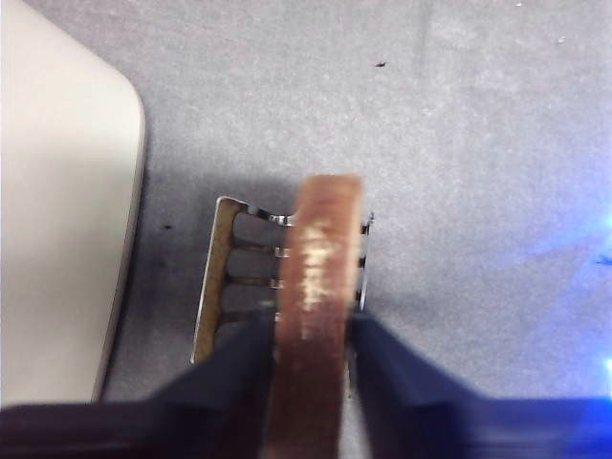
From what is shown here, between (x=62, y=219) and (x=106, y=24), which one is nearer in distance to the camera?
(x=62, y=219)

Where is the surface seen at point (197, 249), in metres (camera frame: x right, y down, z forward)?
(-0.073, 0.012, 0.274)

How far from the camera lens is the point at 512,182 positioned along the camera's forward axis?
23.6cm

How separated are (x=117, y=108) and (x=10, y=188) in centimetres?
8.3

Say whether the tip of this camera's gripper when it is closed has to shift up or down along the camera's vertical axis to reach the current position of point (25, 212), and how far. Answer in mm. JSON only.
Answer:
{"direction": "up", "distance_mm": 34}

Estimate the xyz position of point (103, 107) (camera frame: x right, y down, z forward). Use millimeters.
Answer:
(-112, -65, 233)

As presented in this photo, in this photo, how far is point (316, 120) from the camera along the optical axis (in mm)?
266

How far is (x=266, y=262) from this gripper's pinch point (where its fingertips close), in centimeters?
12.8

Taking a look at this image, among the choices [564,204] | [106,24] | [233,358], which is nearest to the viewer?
[233,358]

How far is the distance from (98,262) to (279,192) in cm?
10.8

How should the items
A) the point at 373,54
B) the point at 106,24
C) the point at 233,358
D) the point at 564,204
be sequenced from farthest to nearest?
1. the point at 106,24
2. the point at 373,54
3. the point at 564,204
4. the point at 233,358

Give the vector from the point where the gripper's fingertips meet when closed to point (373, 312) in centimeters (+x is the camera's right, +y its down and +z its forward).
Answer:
(3.4, 2.0, 11.3)

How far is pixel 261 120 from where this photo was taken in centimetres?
27.4

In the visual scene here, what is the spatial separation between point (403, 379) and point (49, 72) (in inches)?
8.05

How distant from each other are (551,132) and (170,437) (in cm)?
23.9

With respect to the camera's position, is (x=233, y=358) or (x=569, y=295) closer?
(x=233, y=358)

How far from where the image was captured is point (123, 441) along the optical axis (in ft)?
0.249

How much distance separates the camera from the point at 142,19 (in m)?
0.303

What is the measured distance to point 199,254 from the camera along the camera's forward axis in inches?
10.75

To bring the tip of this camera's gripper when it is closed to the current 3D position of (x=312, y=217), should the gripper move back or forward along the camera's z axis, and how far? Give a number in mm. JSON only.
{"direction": "back", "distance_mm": 19}

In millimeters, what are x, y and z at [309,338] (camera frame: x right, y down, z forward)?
(-1, 26, 104)

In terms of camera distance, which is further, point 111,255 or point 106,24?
point 106,24

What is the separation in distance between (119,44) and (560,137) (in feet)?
0.948

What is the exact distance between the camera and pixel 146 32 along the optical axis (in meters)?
0.301

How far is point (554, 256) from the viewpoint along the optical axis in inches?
8.96

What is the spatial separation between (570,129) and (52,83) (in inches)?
10.19

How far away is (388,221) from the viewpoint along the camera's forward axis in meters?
0.249
